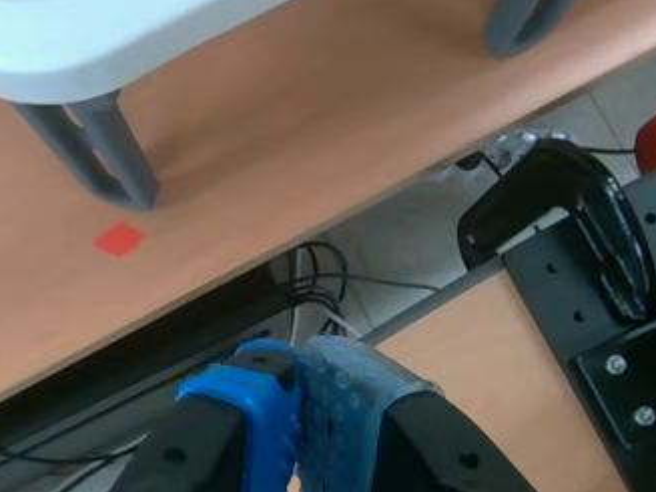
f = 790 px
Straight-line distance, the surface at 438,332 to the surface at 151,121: 21.1 cm.
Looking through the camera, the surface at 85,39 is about 25.1 cm away.
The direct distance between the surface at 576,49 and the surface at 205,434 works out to 45.7 cm.
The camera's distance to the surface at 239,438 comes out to 10.2 cm.
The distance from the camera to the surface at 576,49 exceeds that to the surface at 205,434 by 40.6 cm.
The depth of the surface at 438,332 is 45.1 cm.
